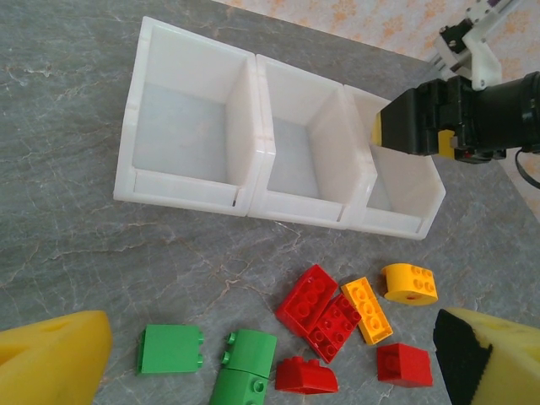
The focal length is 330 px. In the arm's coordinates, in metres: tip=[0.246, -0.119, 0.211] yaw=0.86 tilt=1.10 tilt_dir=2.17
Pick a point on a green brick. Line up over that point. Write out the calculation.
Green brick: pixel (237, 387)
Where the gripper would land: (150, 384)
Offset right in the image ≈ 0.060 m
Offset up in the image ≈ -0.001 m
Image right, in the arm's axes = (cos(yaw), sin(yaw)) = (cos(0.86), sin(0.86)) = (0.652, 0.758)
Image up, in the arm's axes = (-sin(yaw), cos(yaw)) = (-0.758, 0.652)
Move = offset right · image right + offset up · image up = 0.060 · (0.652, 0.758) + (-0.001) · (-0.758, 0.652) = (0.040, 0.045) m
Goal = tip + move = (0.246, -0.119) + (0.040, 0.045) = (0.286, -0.074) m
Length of the move = √(0.040² + 0.045²) = 0.060 m
Lined up before the move (within 0.02 m)? 0.060 ≥ 0.02, so no
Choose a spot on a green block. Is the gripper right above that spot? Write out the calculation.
Green block: pixel (170, 346)
Where the gripper would land: (150, 384)
Offset right in the image ≈ 0.005 m
Offset up in the image ≈ 0.022 m
Image right, in the arm's axes = (cos(yaw), sin(yaw)) = (cos(0.86), sin(0.86)) = (0.652, 0.758)
Image up, in the arm's axes = (-sin(yaw), cos(yaw)) = (-0.758, 0.652)
Move = offset right · image right + offset up · image up = 0.005 · (0.652, 0.758) + 0.022 · (-0.758, 0.652) = (-0.013, 0.018) m
Goal = tip + move = (0.246, -0.119) + (-0.013, 0.018) = (0.233, -0.101) m
Length of the move = √((-0.013)² + 0.018²) = 0.022 m
Lined up (within 0.02 m)? 0.022 ≥ 0.02, so no
